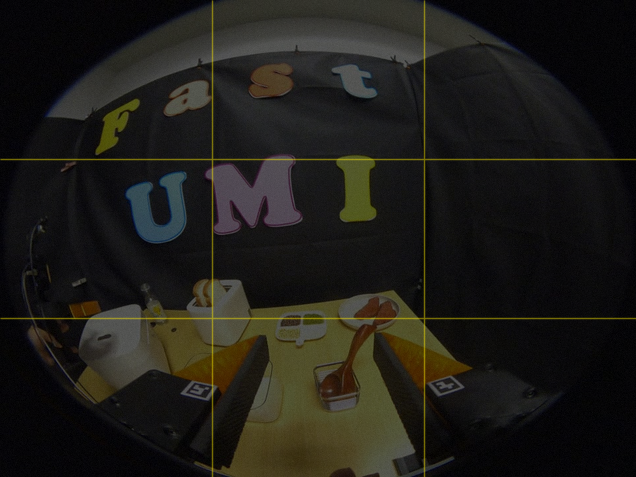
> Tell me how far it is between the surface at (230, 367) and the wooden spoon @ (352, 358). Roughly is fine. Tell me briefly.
approx 308 millimeters
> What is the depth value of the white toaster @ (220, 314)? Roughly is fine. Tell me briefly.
Maybe 512 millimeters.
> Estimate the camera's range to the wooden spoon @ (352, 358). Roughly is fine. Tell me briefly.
Depth: 323 millimeters.
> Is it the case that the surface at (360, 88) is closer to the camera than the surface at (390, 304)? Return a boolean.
False
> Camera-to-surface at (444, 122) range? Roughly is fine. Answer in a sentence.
The depth is 692 millimeters.
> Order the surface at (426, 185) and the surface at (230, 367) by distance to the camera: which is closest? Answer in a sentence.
The surface at (230, 367) is closest.
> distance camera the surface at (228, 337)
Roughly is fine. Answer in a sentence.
The camera is 524 millimeters from the surface at (228, 337).
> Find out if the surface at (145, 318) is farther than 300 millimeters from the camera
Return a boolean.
True
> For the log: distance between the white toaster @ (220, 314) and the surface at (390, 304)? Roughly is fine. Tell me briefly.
524 millimeters or so.
